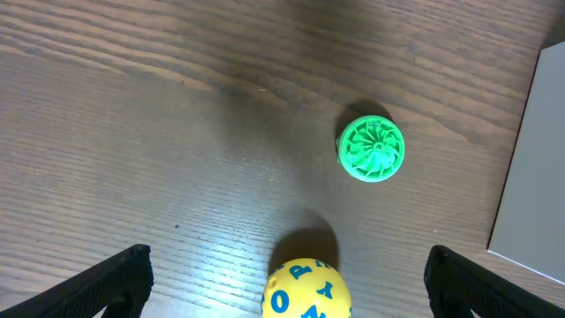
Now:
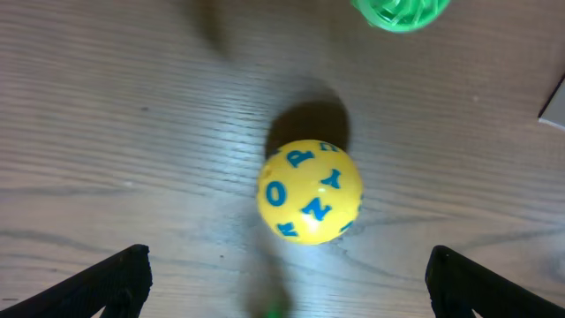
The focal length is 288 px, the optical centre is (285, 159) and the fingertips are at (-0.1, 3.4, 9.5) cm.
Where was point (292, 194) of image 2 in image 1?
[293, 302]
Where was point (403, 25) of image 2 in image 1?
[372, 177]
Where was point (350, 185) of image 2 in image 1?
[340, 296]
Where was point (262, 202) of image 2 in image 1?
[268, 309]
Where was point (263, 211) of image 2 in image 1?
[268, 316]
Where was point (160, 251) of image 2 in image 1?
out of view
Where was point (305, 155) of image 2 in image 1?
[305, 270]
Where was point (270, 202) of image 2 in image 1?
[275, 309]
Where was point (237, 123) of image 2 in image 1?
[249, 242]
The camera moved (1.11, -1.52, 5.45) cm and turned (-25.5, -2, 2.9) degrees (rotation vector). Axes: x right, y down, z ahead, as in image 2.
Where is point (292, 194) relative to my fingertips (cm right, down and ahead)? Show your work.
Same point in image 1: (293, 302)
Lens distortion: small
Without the rotation = (293, 302) rotated by (25.5, 2, -2.9) degrees = (305, 163)
Shift in y = 163 - 194 = -31 px
Pixels from centre = 163 - 159 = 4 px
Depth = (focal length * move down - pixels from centre * move ahead) / shift = (288 * (-1.52) - 4 * 5.45) / (-31) = (-437.76 - 21.8) / (-31) = -459.56 / (-31) = 14.8 cm
Right of the camera = (x - centre x) * depth / focal length = (292 - 285) * 14.8 / 288 = 0.4 cm
Down from the camera = (y - centre y) * depth / focal length = (194 - 159) * 14.8 / 288 = 1.8 cm
Offset = (right, down, depth) - fingertips = (0.4, 1.8, 14.8) - (-0.1, 3.4, 9.5) = (0.5, -1.6, 5.3) cm
Would closing now pinch that exact spot? no
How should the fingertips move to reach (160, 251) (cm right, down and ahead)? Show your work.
Same point in image 1: out of view, so can't triangulate
Depth: about 24.3 cm
Right of the camera: about -10.7 cm
Down from the camera: about 7.8 cm
Offset = (right, down, depth) - fingertips = (-10.7, 7.8, 24.3) - (-0.1, 3.4, 9.5) = (-10.6, 4.4, 14.8) cm
Would closing now pinch that exact spot? no
